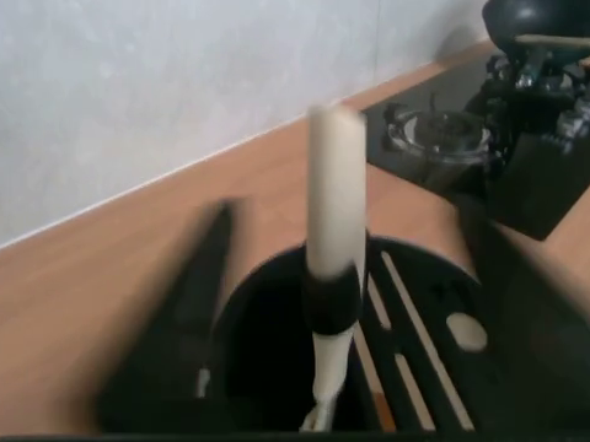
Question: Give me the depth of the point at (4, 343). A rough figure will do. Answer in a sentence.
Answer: It's about 42 cm away.

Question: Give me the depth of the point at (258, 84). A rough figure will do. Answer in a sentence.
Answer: It's about 73 cm away.

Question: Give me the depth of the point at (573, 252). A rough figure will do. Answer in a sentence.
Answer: It's about 49 cm away.

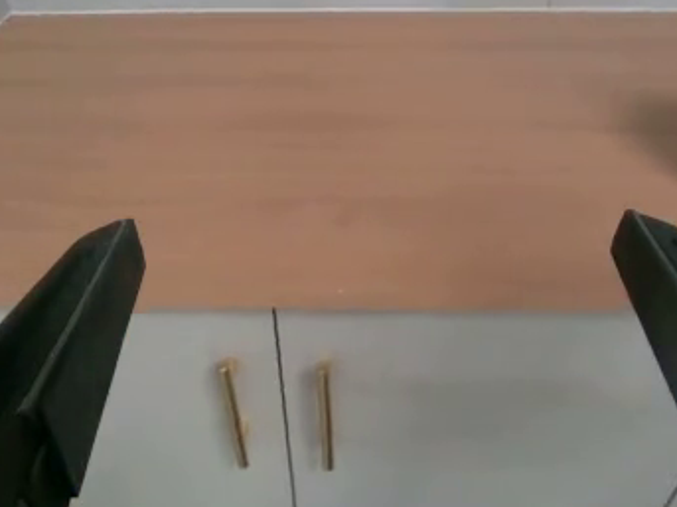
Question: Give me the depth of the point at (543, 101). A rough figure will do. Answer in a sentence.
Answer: It's about 70 cm away.

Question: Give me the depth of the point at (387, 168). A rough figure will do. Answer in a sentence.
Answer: It's about 60 cm away.

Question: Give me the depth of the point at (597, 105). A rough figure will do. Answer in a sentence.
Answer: It's about 70 cm away.

